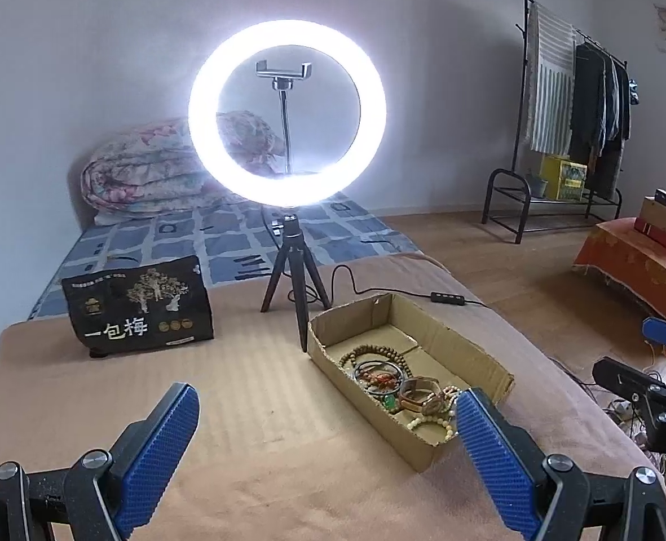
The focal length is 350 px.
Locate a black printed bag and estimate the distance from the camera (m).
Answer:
(140,307), 0.472 m

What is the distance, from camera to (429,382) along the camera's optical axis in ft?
1.42

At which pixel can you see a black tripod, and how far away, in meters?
[293,236], 0.507 meters

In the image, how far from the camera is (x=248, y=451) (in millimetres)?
356

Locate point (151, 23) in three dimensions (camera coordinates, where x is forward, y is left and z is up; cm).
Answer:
(110.6, 79.5, 113.3)

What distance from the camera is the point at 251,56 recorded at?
1.187 feet

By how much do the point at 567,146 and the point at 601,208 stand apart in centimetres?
116.9

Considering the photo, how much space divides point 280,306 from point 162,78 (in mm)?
1309

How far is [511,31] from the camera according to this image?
1738 mm

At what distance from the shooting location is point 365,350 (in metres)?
0.51

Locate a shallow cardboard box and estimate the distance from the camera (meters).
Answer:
[466,347], 0.454 meters

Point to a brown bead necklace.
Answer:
[360,351]

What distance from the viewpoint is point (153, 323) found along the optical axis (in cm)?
48.6

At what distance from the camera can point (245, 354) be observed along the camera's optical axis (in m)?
0.51

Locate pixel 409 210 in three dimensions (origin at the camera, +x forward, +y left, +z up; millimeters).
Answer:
(2110, -477, 377)

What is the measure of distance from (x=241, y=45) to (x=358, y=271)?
513 mm

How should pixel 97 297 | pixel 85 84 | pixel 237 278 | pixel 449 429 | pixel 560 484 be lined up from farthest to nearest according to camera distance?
pixel 85 84 → pixel 237 278 → pixel 97 297 → pixel 449 429 → pixel 560 484

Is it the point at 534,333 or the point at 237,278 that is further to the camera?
the point at 534,333

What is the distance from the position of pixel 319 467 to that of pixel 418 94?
1.96 meters

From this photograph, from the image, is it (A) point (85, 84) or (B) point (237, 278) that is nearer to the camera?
(B) point (237, 278)

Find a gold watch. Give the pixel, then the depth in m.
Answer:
[415, 389], 0.442 m

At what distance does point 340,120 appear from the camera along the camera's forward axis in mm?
1707
